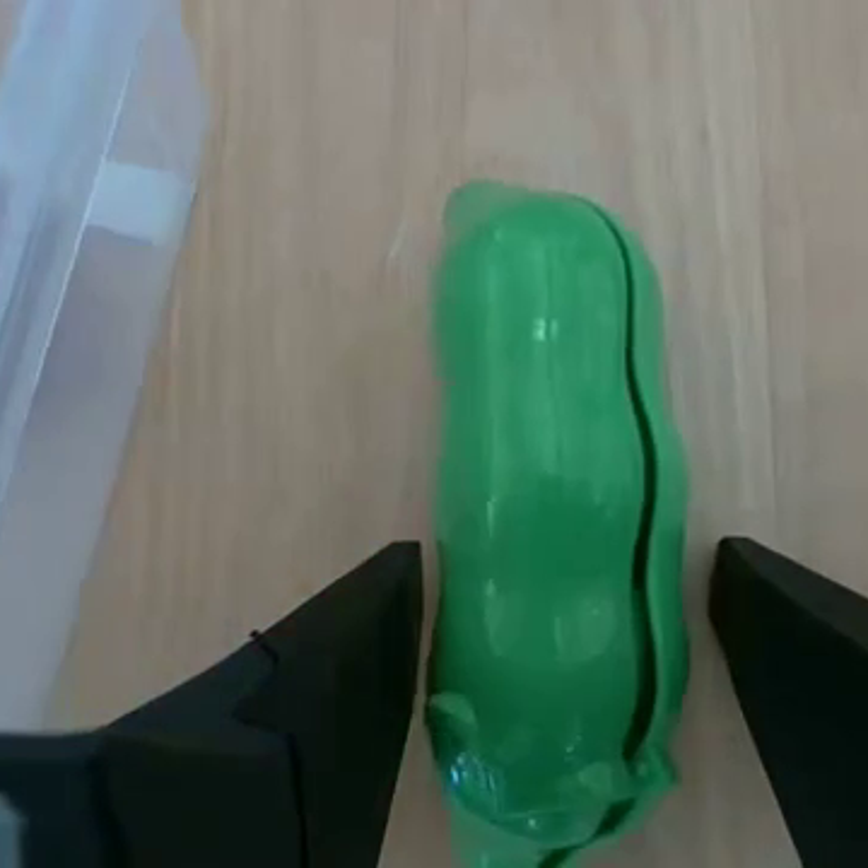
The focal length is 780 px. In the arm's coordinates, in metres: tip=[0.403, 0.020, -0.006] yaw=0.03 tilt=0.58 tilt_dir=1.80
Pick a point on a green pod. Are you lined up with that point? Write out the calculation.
Green pod: at (562, 490)
Going straight down, the gripper lands at: (569, 568)
Gap right in the image ≈ 0.001 m
Gap up in the image ≈ 0.008 m
Image right, in the arm's axes = (cos(yaw), sin(yaw)) = (cos(0.03), sin(0.03)) = (1.000, 0.030)
Image up, in the arm's axes = (-sin(yaw), cos(yaw)) = (-0.030, 1.000)
Move = gap right × image right + gap up × image up = 0.001 × (1.000, 0.030) + 0.008 × (-0.030, 1.000) = (0.001, 0.008) m
Goal = tip + move = (0.403, 0.020) + (0.001, 0.008) = (0.404, 0.028) m
Length of the move = √(0.001² + 0.008²) = 0.008 m
Lined up (within 0.02 m)? 0.008 < 0.02, so yes
